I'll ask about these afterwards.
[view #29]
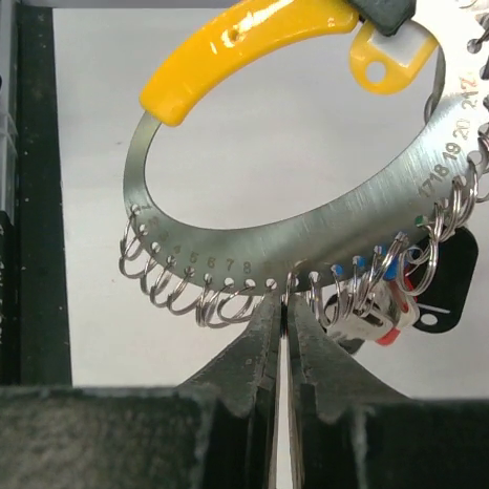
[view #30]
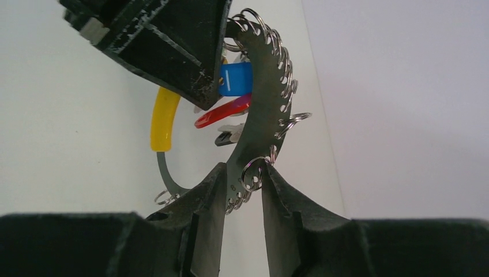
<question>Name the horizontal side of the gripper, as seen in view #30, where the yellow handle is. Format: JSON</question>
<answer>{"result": "left"}</answer>
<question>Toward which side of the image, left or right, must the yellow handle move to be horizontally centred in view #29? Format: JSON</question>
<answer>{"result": "left"}</answer>
